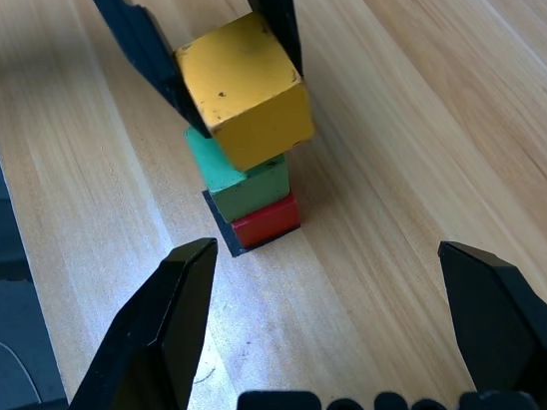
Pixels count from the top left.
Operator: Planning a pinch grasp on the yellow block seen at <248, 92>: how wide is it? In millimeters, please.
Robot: 39 millimeters
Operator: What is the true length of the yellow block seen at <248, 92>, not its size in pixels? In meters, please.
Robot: 0.055 meters
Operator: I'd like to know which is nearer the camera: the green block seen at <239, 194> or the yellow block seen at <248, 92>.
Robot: The yellow block
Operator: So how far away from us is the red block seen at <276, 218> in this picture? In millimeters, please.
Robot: 232 millimeters
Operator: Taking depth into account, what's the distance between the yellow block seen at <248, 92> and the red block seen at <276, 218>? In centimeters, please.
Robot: 9.6 centimeters
